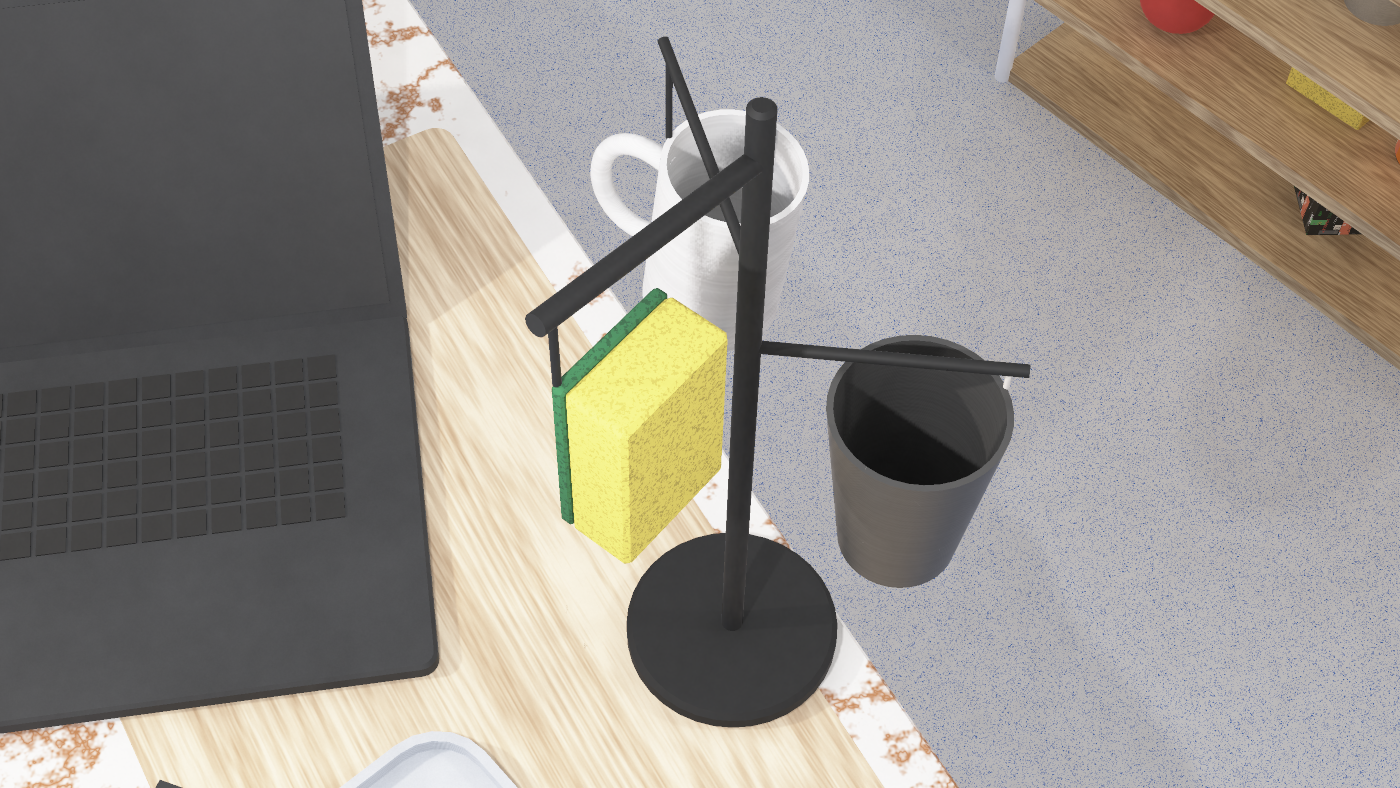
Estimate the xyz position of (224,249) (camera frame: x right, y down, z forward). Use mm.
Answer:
(-274, -83, 1133)

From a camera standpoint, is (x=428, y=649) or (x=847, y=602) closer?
(x=428, y=649)

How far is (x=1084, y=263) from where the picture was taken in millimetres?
2099

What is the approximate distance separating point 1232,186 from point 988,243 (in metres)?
0.278

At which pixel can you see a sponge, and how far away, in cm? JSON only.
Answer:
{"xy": [640, 424], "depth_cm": 70.4}

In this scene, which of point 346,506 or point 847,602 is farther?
point 847,602

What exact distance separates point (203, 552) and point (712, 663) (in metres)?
0.286

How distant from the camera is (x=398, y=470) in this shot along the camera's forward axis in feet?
3.631

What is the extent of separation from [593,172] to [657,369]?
22.4cm

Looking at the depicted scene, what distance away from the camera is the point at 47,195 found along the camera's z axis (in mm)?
1105

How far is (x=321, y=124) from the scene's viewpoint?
3.640 ft

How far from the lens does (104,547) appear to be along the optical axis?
1.076m

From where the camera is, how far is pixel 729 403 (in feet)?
6.534

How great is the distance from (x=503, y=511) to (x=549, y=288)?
15.9cm

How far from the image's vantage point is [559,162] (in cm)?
216.8

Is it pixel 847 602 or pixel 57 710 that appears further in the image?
pixel 847 602

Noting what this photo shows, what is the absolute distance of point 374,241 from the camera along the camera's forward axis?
3.753ft

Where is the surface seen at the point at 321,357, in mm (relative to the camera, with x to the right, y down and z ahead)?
(-221, -21, 1148)
